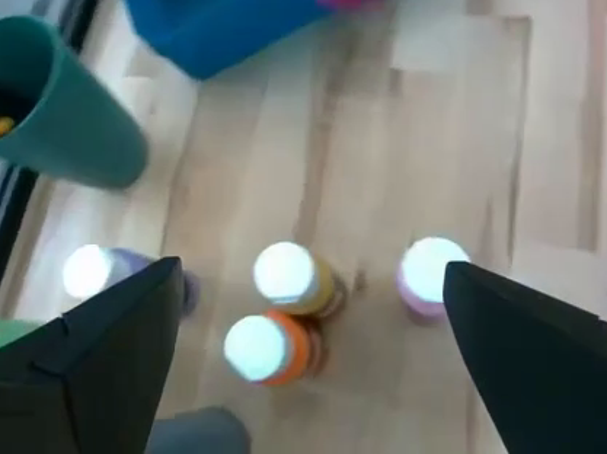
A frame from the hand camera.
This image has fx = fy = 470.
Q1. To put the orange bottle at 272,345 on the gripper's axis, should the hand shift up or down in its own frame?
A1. Move the gripper down.

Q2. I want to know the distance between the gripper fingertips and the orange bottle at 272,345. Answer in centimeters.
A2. Something like 10.1 centimeters.

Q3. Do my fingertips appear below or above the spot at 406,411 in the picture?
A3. The fingertips appear above the spot at 406,411 in the picture.

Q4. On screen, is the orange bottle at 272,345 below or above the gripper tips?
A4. The orange bottle at 272,345 appears below the gripper tips in the photo.

